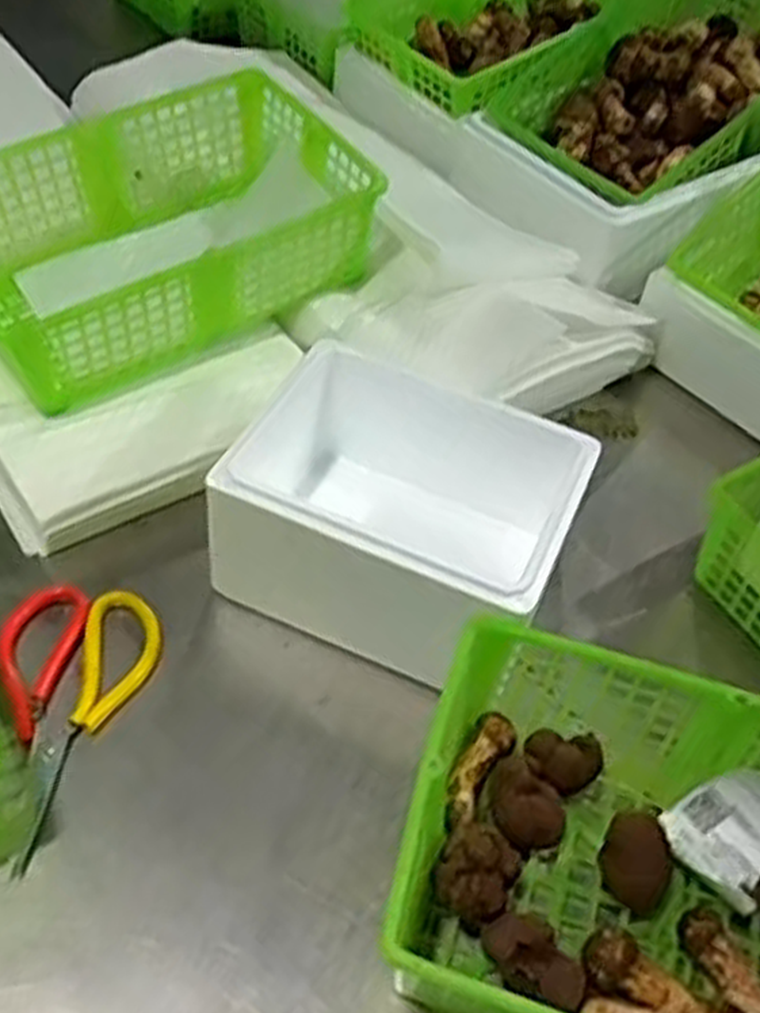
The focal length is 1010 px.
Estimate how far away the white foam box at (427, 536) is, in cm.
74.3
